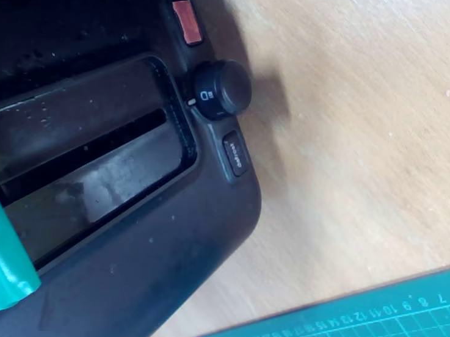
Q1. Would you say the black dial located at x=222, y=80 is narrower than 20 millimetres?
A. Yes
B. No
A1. B. No

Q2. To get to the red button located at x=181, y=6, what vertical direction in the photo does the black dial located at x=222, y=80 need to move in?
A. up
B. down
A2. A. up

